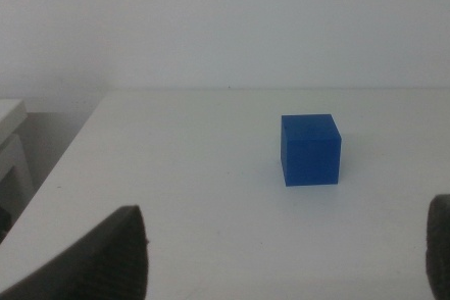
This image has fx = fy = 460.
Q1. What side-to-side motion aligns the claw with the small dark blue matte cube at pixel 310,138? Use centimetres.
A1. right by 2.8 centimeters

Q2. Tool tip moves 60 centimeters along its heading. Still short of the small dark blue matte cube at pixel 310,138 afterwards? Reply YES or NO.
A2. NO

